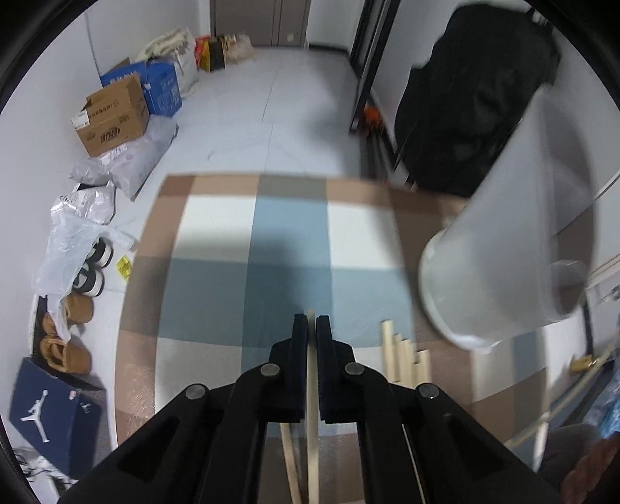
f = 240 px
Q1. Who is nearer to the camera, the spot at [210, 96] or the spot at [366, 95]?
A1. the spot at [366, 95]

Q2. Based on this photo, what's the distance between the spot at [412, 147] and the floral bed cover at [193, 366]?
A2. There isn't a floral bed cover in this view.

Q3. Find a pale wooden chopstick. Give the pixel, then the depth in cm.
A3. [312, 427], 11 cm

Q4. I'm wondering how far the tall translucent white plastic holder at [507, 233] is from the spot at [403, 101].
A4. 51 cm

